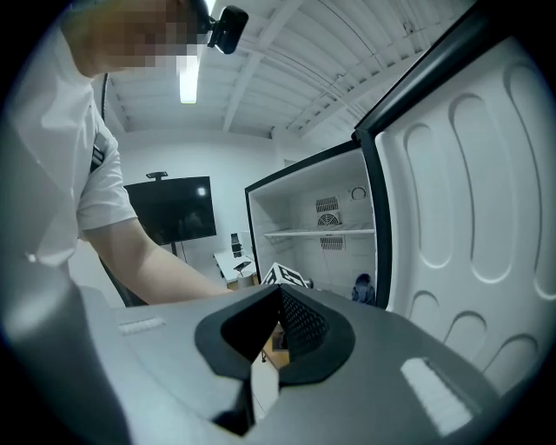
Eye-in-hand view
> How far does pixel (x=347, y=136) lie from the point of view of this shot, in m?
2.815 meters, roughly.
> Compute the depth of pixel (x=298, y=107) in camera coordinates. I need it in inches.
Maybe 73.0 inches.
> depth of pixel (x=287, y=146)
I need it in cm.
Maybe 240.2 centimeters.
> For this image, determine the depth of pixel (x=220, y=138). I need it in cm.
188.3 centimeters from the camera.
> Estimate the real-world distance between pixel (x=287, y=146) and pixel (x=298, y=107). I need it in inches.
approx 29.9 inches
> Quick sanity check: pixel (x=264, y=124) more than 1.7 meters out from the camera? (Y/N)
Y
